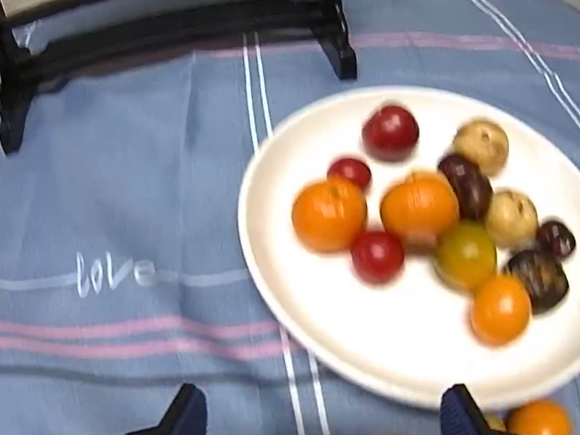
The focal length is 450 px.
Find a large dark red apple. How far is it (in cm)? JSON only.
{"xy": [392, 128], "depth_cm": 30.7}
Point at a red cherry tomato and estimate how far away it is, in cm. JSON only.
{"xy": [376, 254], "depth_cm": 25.5}
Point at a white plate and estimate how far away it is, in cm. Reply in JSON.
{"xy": [400, 340], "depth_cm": 25.3}
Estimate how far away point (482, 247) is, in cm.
25.0
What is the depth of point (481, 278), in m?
0.250
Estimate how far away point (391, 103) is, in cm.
33.8
